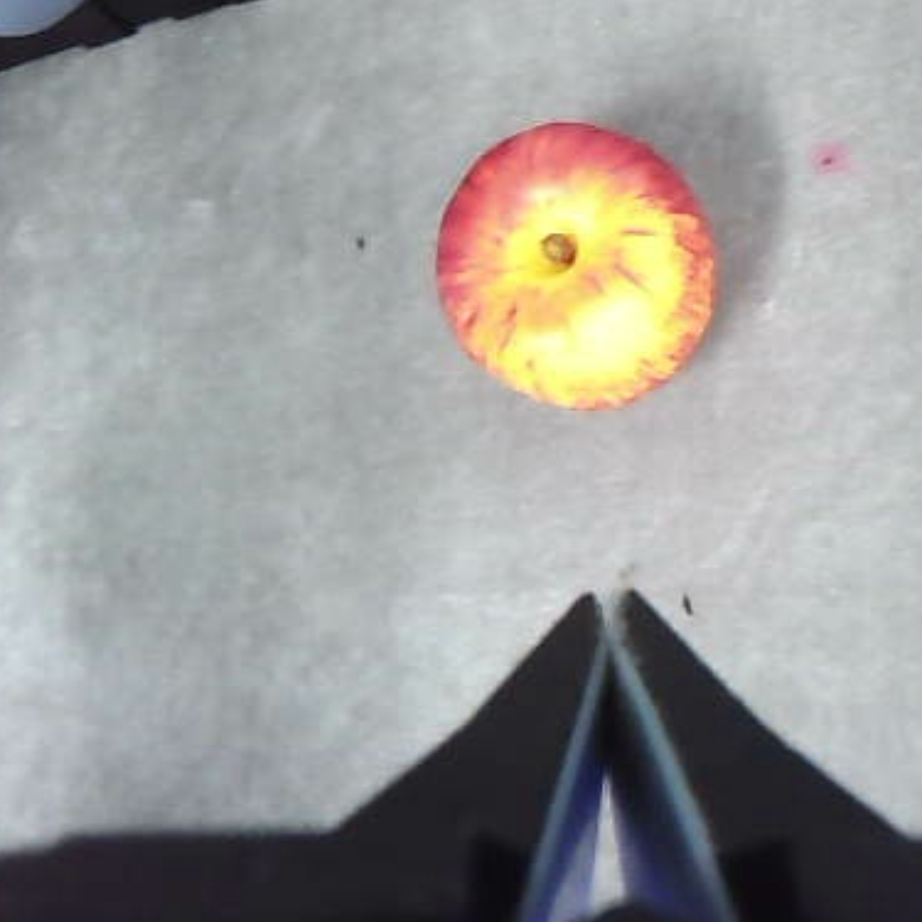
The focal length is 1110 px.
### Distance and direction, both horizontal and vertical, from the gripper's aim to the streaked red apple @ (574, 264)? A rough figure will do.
Left 10 mm; up 6 mm

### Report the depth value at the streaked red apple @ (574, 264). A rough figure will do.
276 mm

